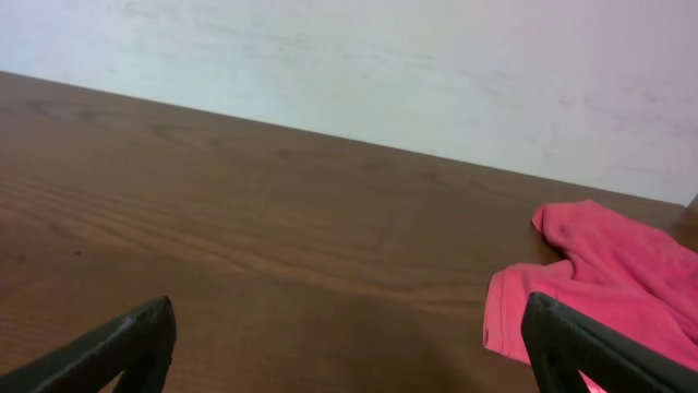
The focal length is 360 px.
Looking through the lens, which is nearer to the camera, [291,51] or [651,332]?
[651,332]

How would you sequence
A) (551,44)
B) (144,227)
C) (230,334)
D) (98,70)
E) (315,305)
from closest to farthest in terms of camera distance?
1. (230,334)
2. (315,305)
3. (144,227)
4. (551,44)
5. (98,70)

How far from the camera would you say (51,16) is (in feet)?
1.864

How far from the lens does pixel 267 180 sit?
453mm

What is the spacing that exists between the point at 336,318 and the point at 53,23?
666 mm

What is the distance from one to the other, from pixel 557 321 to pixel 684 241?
59.5cm

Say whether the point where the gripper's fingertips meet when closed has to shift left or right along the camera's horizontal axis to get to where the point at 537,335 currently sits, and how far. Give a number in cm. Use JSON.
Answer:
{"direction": "right", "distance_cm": 4.9}

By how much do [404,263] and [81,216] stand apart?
32.3 cm

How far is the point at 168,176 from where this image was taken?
0.425 meters

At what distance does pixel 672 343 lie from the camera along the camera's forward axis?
29.6 cm

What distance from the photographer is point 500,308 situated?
1.066ft

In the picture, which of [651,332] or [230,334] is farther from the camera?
[651,332]

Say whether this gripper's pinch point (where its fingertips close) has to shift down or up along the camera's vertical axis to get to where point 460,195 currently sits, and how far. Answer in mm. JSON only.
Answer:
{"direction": "up", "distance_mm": 34}

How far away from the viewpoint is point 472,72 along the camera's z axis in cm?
53.2

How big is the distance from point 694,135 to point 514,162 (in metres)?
0.260

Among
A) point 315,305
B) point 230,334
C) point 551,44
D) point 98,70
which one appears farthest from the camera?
point 98,70

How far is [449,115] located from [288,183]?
0.290 m

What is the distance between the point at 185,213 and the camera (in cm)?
37.3

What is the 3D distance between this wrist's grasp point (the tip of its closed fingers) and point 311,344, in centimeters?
19.2

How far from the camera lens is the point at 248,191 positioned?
1.393 ft

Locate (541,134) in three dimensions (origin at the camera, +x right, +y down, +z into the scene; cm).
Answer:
(31.6, -9.7, 56.8)

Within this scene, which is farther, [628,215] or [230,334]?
[628,215]

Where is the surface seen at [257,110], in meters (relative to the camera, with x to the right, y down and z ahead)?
(-0.150, -0.144, 0.605)

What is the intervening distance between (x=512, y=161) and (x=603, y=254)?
24.3 centimetres

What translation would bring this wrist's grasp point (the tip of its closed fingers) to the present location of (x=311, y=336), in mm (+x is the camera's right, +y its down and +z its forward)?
(-27, 75, 179)

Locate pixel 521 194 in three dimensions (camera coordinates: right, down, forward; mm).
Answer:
(267, 0, 535)

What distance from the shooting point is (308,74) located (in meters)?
0.564
